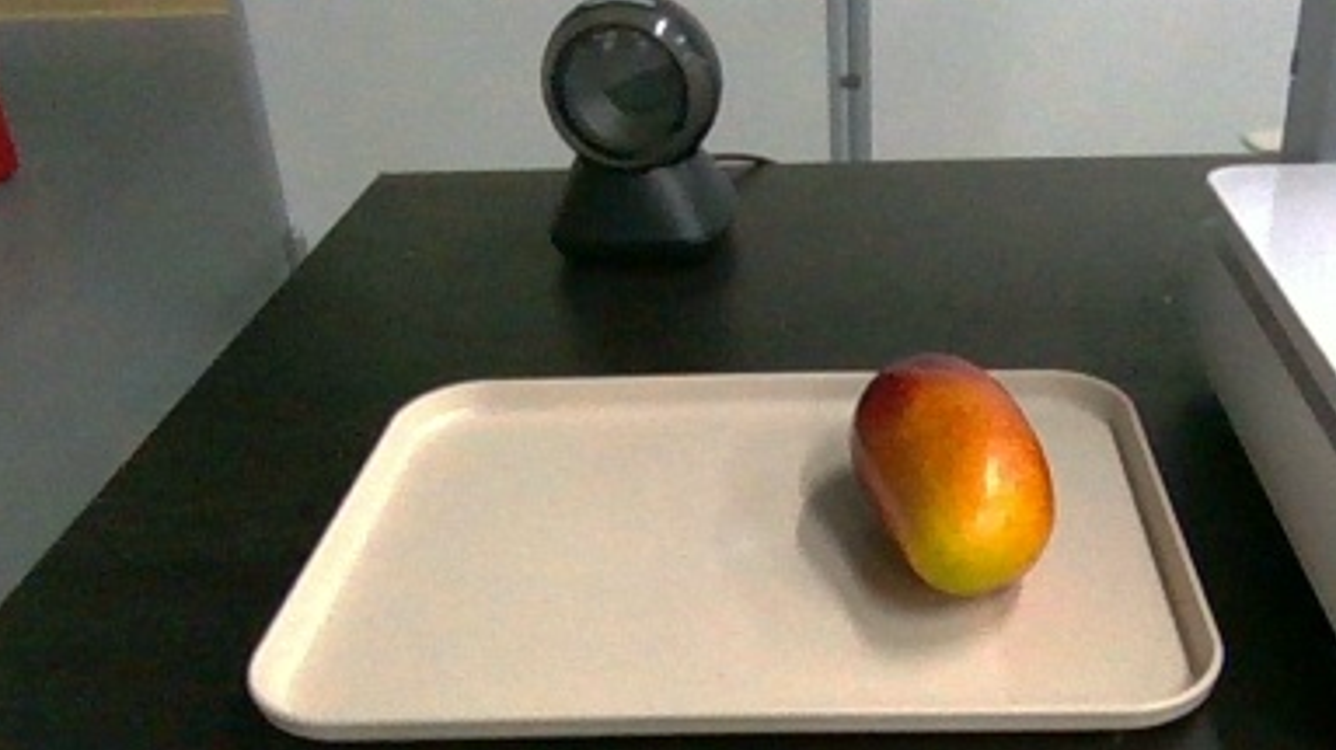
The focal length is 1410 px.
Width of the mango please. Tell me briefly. That'd be about 5.9 centimetres.
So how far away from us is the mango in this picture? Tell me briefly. About 45.3 centimetres.
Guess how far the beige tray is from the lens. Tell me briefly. Close to 50.1 centimetres.
